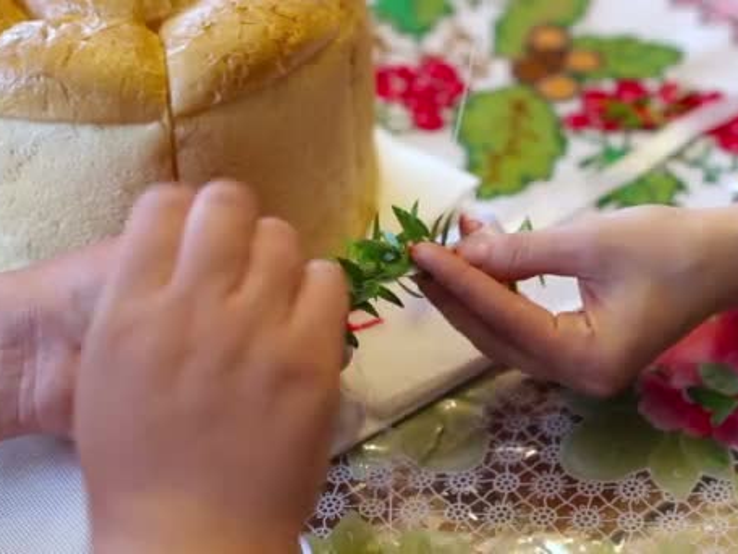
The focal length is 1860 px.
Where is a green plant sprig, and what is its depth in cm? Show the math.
Pixel: (392, 259)
Endpoints: (350, 292), (526, 219)
Size in pixels = sqrt((526 - 350)^2 + (292 - 219)^2) = 191 px
Actual size: about 8.3 cm
Depth = focal length * actual size / size in pixels = 1860 * 8.3 / 191 = 80.8 cm
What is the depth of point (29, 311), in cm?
80.3
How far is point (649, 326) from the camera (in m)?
0.845
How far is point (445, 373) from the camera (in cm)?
88.4
